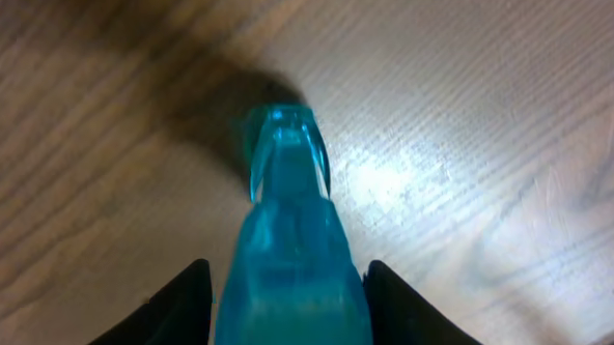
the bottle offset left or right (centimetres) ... right: 0.3
